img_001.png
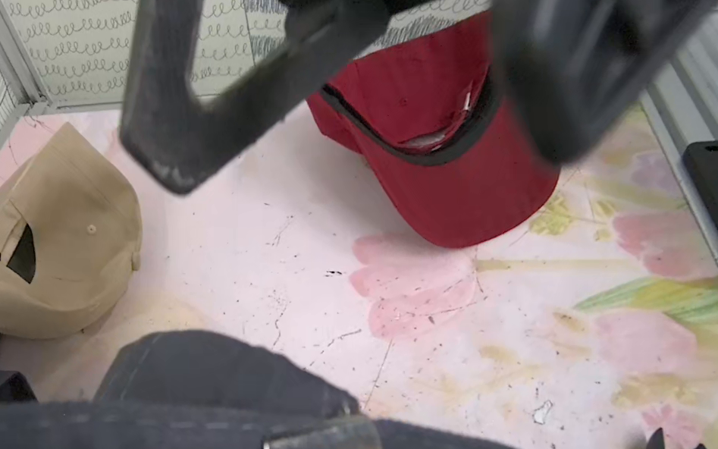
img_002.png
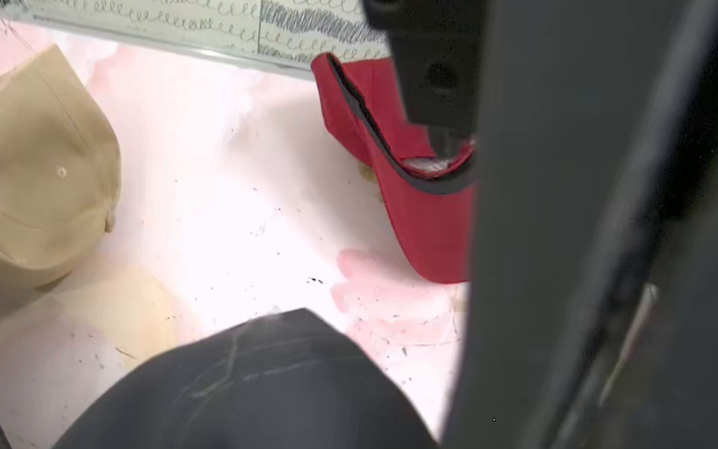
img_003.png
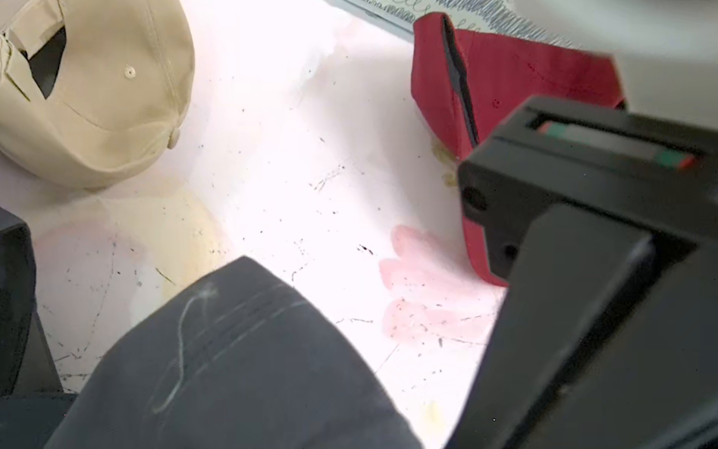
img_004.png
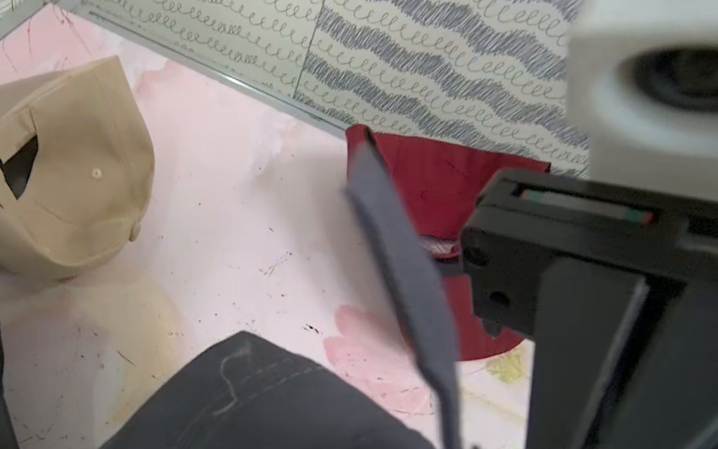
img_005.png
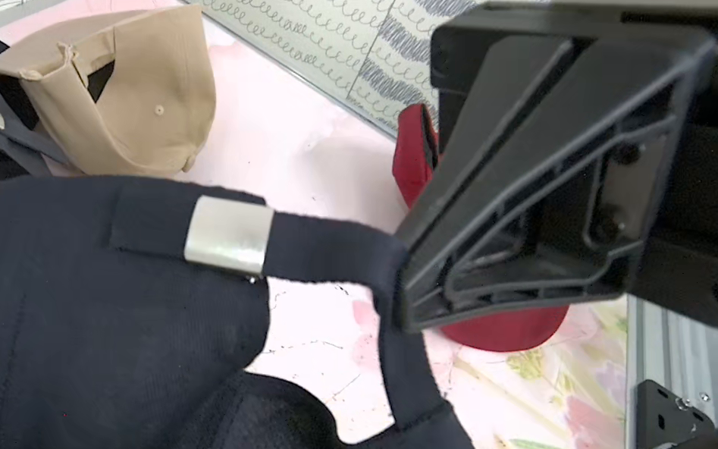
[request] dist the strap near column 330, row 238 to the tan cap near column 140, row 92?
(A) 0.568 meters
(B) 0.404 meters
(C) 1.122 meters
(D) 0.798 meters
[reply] B
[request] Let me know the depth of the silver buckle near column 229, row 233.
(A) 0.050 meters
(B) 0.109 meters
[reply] B
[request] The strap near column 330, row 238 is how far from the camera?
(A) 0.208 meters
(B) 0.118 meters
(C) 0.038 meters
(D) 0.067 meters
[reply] B
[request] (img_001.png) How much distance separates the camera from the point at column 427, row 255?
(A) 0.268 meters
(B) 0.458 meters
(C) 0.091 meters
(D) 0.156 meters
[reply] B
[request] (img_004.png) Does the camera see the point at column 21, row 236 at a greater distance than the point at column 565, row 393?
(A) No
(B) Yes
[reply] B
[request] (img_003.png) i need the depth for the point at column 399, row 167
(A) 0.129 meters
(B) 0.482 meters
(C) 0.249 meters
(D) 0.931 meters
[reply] B
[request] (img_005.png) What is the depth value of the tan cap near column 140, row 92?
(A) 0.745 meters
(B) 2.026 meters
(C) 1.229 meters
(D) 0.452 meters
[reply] D
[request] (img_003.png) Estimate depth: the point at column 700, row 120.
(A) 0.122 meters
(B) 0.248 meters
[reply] A
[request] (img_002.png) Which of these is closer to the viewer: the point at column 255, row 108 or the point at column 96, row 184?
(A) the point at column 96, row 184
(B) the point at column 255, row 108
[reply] A
